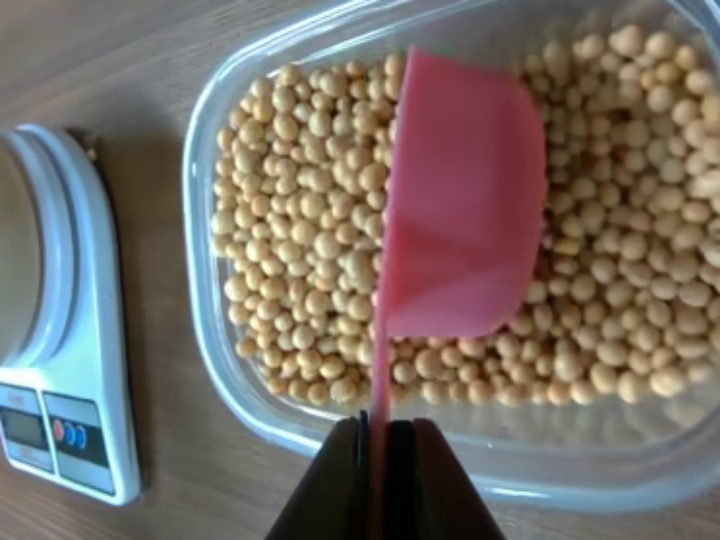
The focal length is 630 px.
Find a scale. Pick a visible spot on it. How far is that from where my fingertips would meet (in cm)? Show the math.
Where the fingertips would meet: at (387, 449), depth ≈ 9.5 cm
Scale: at (60, 378), depth ≈ 35.8 cm
Forward = object depth - fingertip depth = 35.8 - 9.5 = 26.3 cm
Right of the fingertips ≈ -18.8 cm
Down from the fingertips ≈ 5.6 cm
Distance = sqrt(forward^2 + right^2 + down^2) = sqrt(26.3^2 + (-18.8)^2 + 5.6^2) = 32.8 cm
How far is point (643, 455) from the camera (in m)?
0.119
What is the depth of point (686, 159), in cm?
14.4
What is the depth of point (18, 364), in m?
0.352
